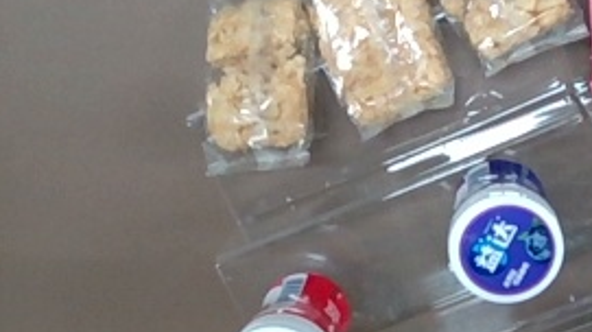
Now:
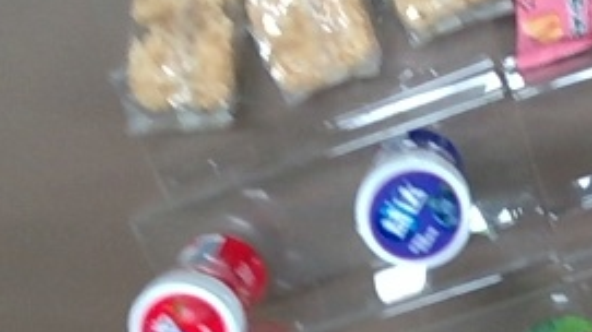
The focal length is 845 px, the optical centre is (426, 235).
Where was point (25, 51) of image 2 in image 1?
[101, 97]
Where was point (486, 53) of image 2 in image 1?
[559, 78]
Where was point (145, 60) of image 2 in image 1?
[221, 102]
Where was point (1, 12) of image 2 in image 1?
[76, 60]
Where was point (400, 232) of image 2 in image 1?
[492, 267]
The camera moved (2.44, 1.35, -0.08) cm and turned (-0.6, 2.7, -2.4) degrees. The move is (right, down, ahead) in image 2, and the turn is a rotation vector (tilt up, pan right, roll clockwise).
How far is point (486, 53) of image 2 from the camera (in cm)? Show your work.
In image 1: (559, 78)
Lens distortion: small
Corrected for the turn = (559, 78) rotated by (0.6, -2.7, 2.4) degrees = (525, 75)
Shift in x = 525 − 486 = 39 px
Pixels from centre = 525 − 426 = 99 px
Depth = (focal length × move right − pixels from centre × move ahead) / shift = (845 × 2.44 − 99 × (-0.08)) / 39 = (2061.8 − (-7.92)) / 39 = 2069.72 / 39 = 53.1 cm
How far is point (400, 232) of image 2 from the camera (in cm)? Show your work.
In image 1: (492, 267)
Lens distortion: small
Corrected for the turn = (492, 267) rotated by (0.6, -2.7, 2.4) degrees = (451, 260)
Shift in x = 451 − 400 = 51 px
Pixels from centre = 451 − 426 = 25 px
Depth = (focal length × move right − pixels from centre × move ahead) / shift = (845 × 2.44 − 25 × (-0.08)) / 51 = (2061.8 − (-2)) / 51 = 2063.8 / 51 = 40.5 cm
